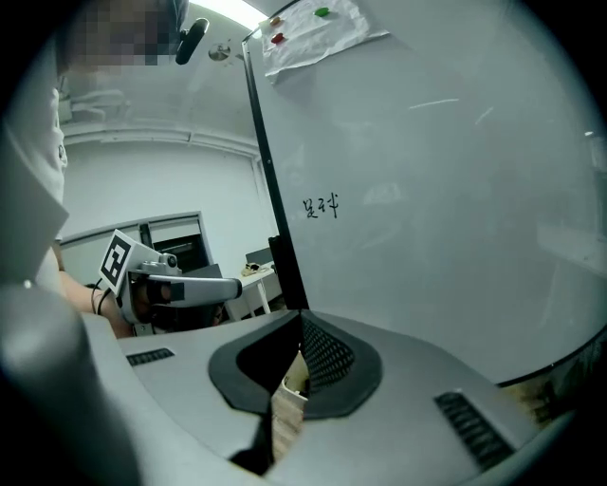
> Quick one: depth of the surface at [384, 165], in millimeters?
Roughly 127 mm.
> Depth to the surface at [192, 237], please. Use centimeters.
Roughly 175.0 cm.
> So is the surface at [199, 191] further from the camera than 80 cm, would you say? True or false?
True.
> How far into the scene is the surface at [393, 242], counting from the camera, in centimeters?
Roughly 13.8 cm.
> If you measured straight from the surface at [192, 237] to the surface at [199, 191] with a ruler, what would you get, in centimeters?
Roughly 68.3 cm.
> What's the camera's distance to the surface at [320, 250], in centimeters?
Roughly 19.0 cm.
